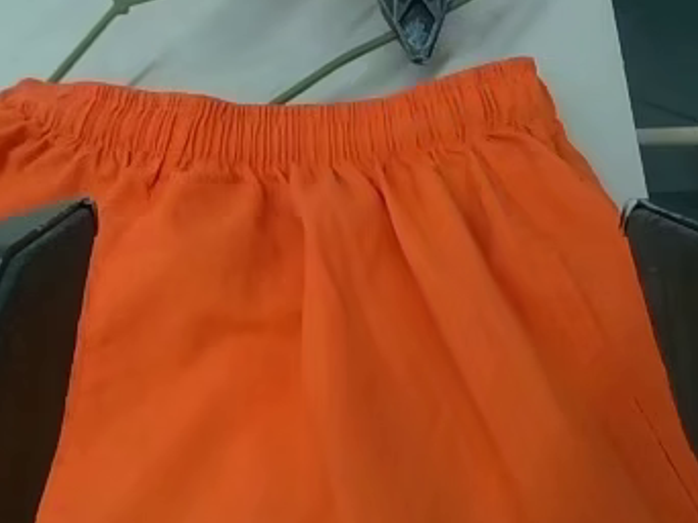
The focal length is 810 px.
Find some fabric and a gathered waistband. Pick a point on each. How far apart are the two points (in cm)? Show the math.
Fabric: pixel (370, 397), depth ≈ 24.9 cm
Gathered waistband: pixel (174, 127), depth ≈ 32.6 cm
Offset in the image plane ≈ 11.3 cm
Depth offset = 32.6 - 24.9 = 7.7 cm
Distance = √(offset in the image plane² + depth offset²) = √(11.3² + 7.7²) = 13.7 cm
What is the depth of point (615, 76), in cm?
32.8
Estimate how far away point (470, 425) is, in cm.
24.0
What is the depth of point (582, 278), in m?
0.254
